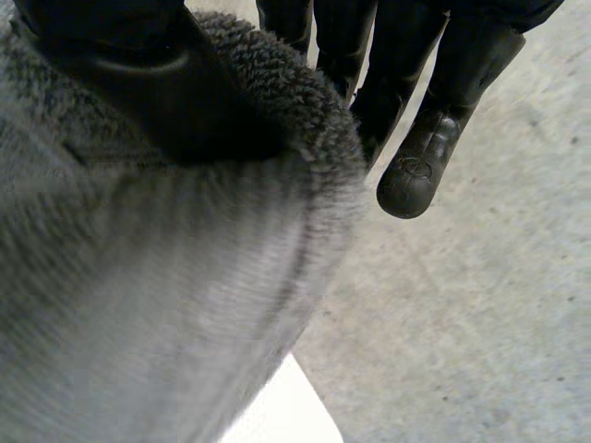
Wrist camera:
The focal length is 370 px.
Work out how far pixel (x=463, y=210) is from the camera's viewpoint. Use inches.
Around 23.7 in.
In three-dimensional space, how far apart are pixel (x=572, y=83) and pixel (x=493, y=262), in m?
Around 0.296 m.
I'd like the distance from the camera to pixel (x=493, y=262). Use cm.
Around 59.6 cm.
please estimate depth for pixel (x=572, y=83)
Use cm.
Around 54.3 cm.
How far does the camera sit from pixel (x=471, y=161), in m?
Around 0.592 m.
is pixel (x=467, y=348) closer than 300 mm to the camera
No.
